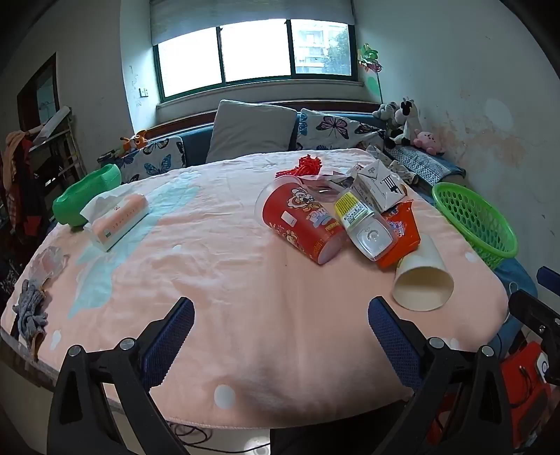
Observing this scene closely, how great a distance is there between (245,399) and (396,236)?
0.238 meters

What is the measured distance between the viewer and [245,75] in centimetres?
167.1

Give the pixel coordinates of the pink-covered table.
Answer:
[245, 280]

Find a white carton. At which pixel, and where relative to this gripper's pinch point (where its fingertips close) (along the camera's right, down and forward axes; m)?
(378,186), offset (0.135, -0.105, 0.133)

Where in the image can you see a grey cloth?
(32,312)

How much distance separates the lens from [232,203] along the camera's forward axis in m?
0.432

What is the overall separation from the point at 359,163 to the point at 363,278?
434mm

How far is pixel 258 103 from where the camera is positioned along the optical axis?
1701mm

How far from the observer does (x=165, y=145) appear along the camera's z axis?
3.855 ft

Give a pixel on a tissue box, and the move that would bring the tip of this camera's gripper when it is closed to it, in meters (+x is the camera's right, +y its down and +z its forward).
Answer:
[116, 221], offset (-0.346, -0.071, 0.231)

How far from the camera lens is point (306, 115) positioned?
120.8cm

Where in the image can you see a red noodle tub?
(301,224)

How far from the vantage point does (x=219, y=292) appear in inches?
10.08

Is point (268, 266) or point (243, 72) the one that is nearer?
point (268, 266)

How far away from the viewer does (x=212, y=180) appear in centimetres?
54.5

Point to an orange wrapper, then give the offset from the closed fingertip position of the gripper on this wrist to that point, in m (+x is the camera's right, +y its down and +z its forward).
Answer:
(403,228), offset (0.153, -0.047, 0.104)

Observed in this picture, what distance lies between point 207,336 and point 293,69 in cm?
232.0

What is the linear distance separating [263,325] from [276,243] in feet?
0.443

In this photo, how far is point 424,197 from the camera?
981 millimetres

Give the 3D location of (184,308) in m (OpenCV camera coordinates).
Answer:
(-0.049, 0.036, 0.100)

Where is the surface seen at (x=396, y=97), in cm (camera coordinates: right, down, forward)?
(92.4, -110.8, 124.3)

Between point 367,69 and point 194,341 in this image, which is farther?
point 367,69

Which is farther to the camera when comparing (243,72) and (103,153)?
(243,72)
